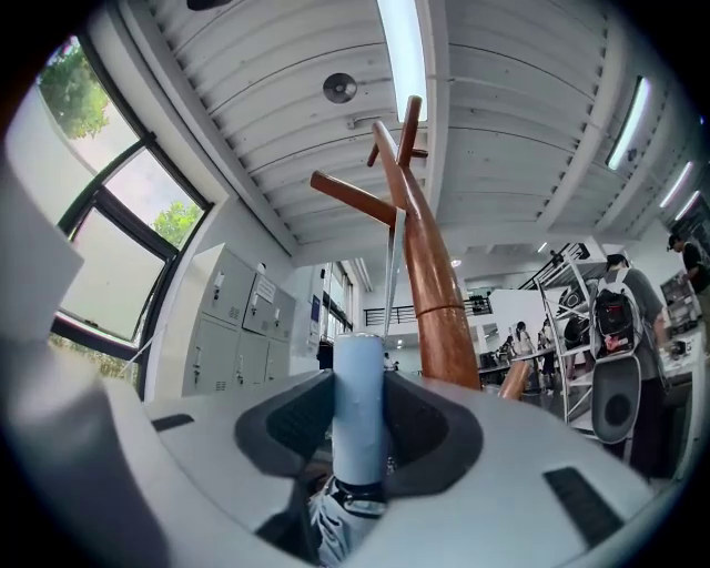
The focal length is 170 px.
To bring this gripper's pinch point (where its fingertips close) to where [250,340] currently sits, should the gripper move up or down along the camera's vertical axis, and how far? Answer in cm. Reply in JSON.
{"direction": "down", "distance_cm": 29.9}

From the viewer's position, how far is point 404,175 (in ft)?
0.516

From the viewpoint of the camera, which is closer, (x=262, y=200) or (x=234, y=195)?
(x=234, y=195)

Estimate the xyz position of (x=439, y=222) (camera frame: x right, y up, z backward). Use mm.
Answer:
(1085, 877, -2013)

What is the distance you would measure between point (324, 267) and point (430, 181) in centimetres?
273.9

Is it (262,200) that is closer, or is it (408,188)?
(408,188)

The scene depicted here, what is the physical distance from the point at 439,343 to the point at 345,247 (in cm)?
224.4

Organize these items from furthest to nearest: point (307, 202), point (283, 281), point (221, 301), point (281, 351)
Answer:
point (283, 281)
point (307, 202)
point (281, 351)
point (221, 301)

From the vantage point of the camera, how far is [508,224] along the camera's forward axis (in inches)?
73.28

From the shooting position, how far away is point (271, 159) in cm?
129.2

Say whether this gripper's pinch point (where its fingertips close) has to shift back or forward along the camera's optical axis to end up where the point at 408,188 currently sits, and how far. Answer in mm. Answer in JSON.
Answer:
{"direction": "forward", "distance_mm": 38}

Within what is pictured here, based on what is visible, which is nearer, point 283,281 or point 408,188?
point 408,188

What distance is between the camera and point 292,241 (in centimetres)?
228.9

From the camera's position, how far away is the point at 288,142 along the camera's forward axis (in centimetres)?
117.2

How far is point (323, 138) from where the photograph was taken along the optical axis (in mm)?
1167

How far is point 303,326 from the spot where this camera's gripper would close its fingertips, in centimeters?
196.0

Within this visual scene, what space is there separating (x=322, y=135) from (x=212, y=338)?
173.6 centimetres

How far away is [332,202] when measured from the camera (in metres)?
1.825

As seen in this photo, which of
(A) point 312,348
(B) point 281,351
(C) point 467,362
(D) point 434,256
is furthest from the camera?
(A) point 312,348

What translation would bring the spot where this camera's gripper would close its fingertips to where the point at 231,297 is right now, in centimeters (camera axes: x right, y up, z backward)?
(-78.1, -0.6, -79.0)

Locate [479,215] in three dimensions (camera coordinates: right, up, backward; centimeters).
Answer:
(163.6, 97.8, -186.1)

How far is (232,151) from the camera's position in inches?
44.30

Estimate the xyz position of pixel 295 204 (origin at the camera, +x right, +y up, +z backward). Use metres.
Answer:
(-0.750, 1.006, -1.822)

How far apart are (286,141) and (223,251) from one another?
3.799ft

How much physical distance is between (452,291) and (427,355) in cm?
4.1

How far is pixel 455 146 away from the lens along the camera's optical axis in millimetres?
1169

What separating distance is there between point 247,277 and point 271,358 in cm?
64.1
